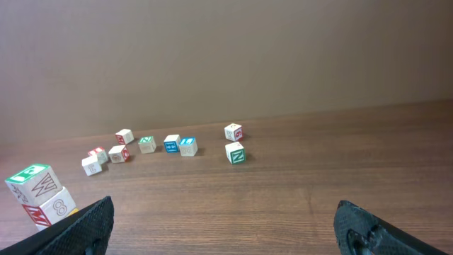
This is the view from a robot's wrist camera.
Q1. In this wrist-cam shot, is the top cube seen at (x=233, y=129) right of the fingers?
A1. yes

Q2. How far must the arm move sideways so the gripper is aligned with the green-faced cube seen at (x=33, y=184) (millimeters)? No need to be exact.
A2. left: 189 mm

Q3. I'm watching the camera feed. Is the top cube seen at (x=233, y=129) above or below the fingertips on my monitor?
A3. above

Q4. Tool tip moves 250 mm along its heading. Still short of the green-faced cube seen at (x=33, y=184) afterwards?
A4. no

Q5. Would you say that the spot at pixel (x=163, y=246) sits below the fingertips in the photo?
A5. yes

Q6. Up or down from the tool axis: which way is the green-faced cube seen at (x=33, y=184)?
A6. down

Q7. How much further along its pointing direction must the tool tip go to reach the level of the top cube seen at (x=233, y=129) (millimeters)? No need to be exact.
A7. 404 mm

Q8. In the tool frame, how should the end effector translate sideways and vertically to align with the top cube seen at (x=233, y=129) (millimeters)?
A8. right: 19 mm, down: 153 mm

